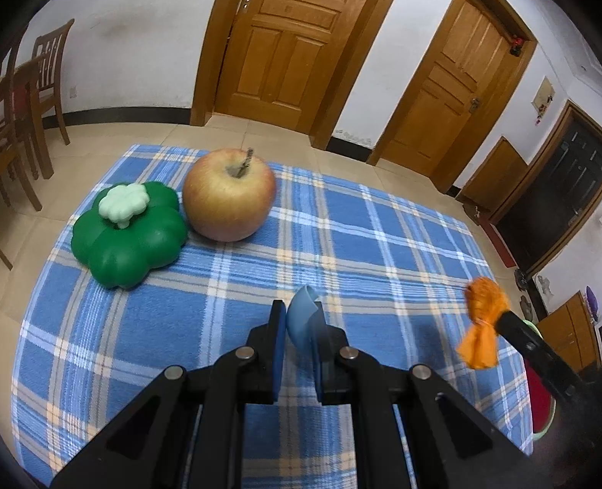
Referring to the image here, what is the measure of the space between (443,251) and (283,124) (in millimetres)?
1700

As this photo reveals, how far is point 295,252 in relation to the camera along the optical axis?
191 millimetres

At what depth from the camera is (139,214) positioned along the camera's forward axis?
13.3 cm

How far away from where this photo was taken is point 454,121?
1589mm

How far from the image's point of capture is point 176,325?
12.4 centimetres

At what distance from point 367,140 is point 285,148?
627mm

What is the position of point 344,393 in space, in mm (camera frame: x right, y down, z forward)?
(14, 49, 65)

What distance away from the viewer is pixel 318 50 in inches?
47.23

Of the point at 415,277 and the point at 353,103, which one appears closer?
the point at 415,277

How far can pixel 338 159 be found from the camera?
1.606 m

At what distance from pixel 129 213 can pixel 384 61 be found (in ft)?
5.357

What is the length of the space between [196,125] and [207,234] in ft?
5.261

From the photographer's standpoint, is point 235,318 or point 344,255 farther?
point 344,255

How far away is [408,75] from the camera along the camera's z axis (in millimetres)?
1150

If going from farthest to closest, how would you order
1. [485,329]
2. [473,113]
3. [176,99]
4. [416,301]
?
[473,113] > [176,99] > [416,301] > [485,329]

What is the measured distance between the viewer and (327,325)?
3.87 inches

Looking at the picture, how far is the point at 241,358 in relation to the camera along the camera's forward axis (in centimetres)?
7.3

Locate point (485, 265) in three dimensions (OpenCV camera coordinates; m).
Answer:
(0.304, 0.034, 0.300)

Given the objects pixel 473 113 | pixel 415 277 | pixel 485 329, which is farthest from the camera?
pixel 473 113

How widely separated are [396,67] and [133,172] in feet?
5.331

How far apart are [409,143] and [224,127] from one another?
5.100 ft

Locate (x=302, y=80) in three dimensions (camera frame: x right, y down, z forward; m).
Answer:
(0.013, -1.169, 1.380)

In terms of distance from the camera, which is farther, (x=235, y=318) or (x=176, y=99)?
(x=176, y=99)
